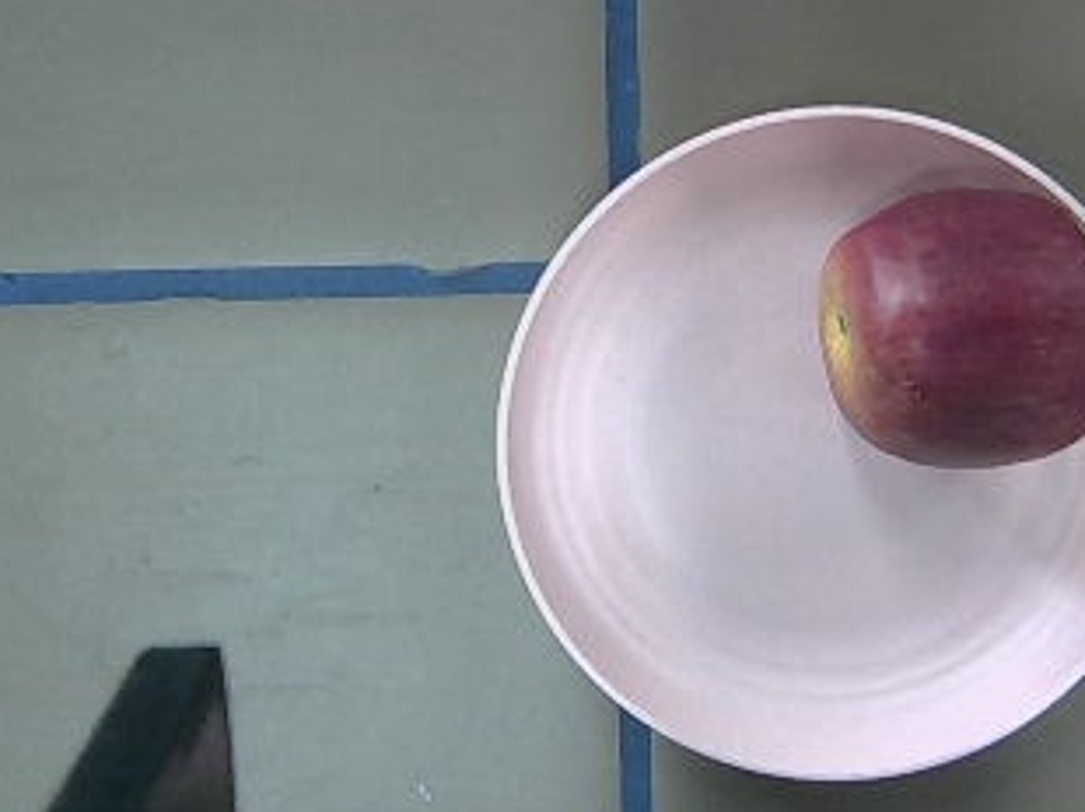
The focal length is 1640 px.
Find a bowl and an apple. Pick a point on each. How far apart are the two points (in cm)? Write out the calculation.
Bowl: at (806, 603), depth ≈ 50.2 cm
Apple: at (964, 299), depth ≈ 41.8 cm
Gap across the image ≈ 9.8 cm
Depth gap = 50.2 - 41.8 = 8.4 cm
Distance = √(gap across the image² + depth gap²) = √(9.8² + 8.4²) = 12.9 cm
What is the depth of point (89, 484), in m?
0.508
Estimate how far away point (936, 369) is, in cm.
42.0
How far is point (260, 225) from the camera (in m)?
0.499
